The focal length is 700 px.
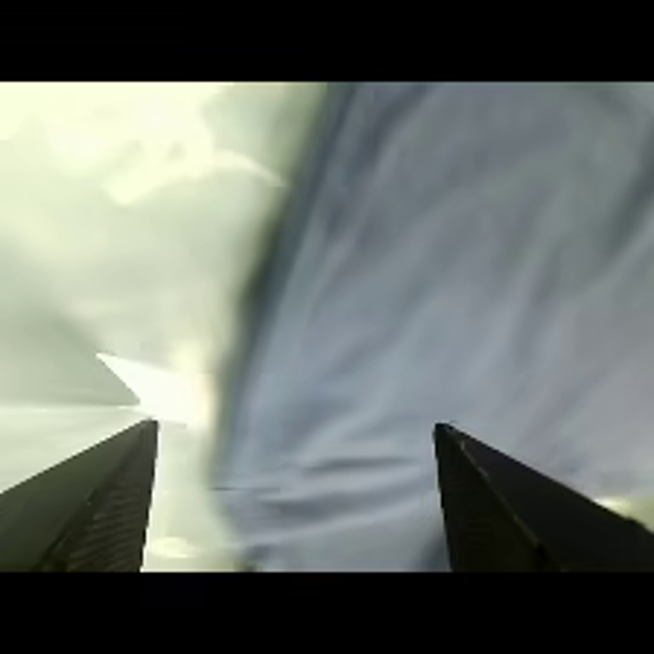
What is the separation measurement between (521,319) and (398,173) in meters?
0.107

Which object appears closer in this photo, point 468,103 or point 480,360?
point 468,103

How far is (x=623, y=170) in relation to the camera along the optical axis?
245mm

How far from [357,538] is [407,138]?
197mm

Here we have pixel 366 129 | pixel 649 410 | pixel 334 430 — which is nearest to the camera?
pixel 366 129

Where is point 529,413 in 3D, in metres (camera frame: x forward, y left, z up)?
(0.331, -0.106, -0.035)

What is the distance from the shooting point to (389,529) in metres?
0.331

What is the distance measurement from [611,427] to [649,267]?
134mm

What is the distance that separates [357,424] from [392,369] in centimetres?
2.6

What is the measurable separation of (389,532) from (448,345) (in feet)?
0.391

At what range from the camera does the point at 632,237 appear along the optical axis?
27.8cm

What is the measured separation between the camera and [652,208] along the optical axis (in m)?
0.272

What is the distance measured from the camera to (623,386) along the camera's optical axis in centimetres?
37.3

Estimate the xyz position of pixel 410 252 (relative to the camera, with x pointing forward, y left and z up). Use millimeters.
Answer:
(213, -32, 26)

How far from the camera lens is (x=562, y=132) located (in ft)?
0.707

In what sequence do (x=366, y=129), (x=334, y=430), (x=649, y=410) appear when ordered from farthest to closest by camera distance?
(x=649, y=410)
(x=334, y=430)
(x=366, y=129)

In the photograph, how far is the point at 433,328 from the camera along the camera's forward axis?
0.245m

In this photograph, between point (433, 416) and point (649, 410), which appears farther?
point (649, 410)

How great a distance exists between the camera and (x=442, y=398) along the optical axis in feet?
0.916

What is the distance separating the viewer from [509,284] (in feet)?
0.825

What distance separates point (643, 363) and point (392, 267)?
8.62 inches

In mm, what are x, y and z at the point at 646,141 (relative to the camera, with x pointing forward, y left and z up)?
(242, -118, 68)
